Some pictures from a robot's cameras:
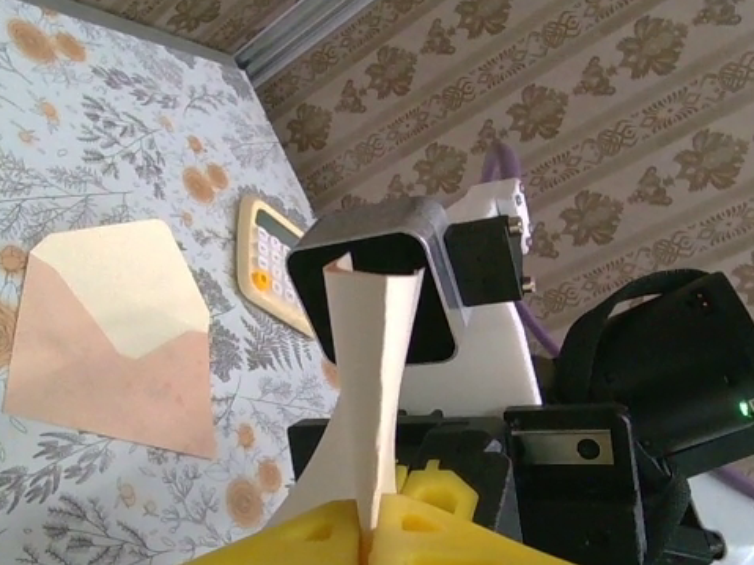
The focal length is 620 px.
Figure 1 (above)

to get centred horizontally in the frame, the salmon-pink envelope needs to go right.
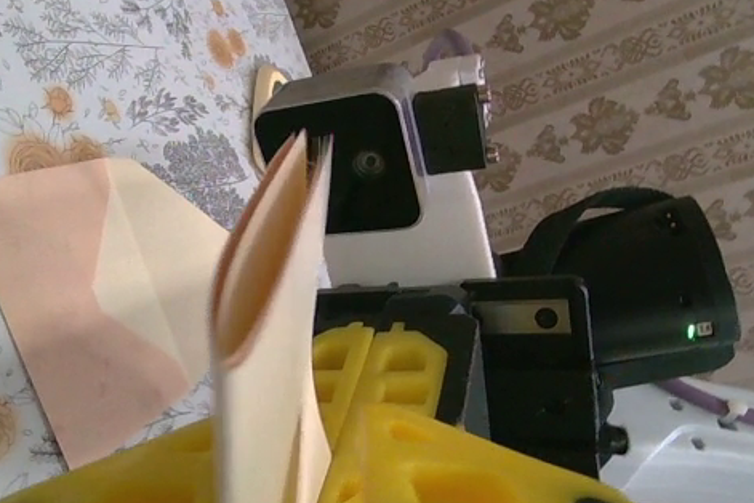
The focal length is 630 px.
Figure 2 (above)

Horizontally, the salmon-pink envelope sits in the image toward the left.
